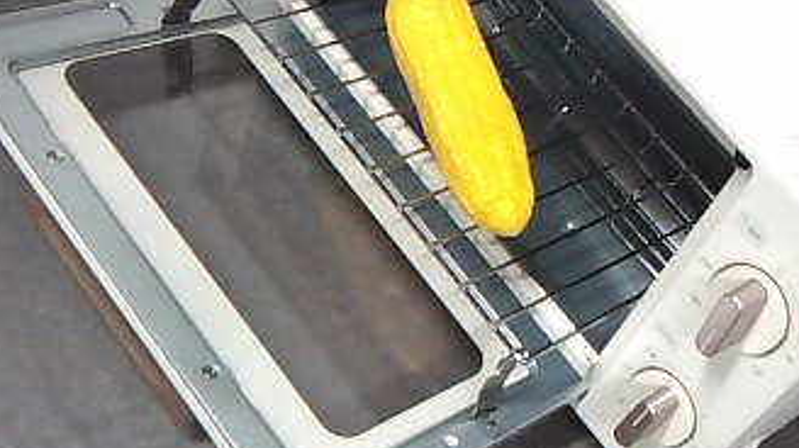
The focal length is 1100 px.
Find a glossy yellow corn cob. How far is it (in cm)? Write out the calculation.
Position in the image: (437, 40)
Endpoints: (422, 124), (502, 89)
Size in the image = sqrt((502 - 422)**2 + (124 - 89)**2) = 87 px
True size ~ 3.8 cm
Distance from the camera = focal length * true size / size in the image = 1100 * 3.8 / 87 = 48.0 cm
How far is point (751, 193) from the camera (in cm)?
39.6
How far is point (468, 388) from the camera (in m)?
0.498
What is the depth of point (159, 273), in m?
0.460
